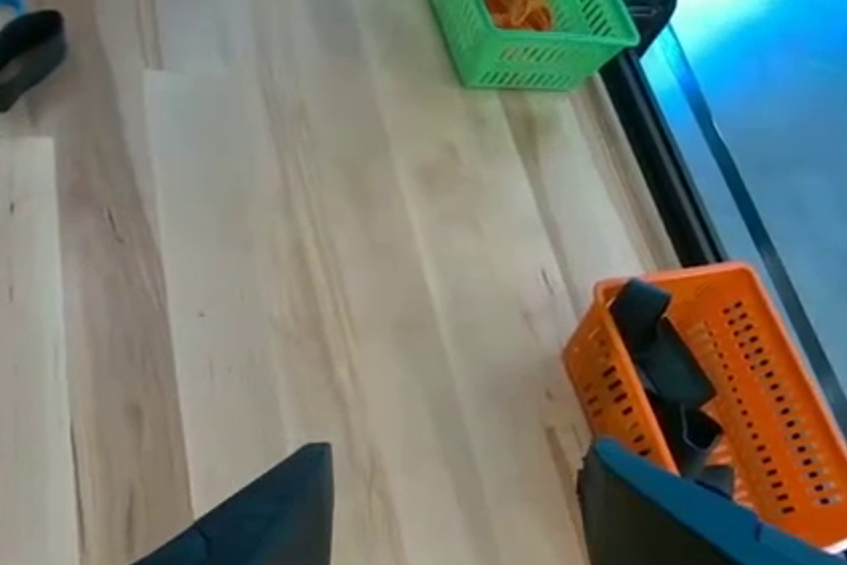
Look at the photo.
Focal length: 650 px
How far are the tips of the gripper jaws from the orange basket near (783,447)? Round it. 0.31 m
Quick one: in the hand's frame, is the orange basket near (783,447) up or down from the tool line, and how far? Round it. down by 0.11 m
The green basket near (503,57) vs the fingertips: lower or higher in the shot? higher
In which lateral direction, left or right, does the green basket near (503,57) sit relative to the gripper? right
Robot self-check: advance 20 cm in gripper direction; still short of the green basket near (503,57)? yep
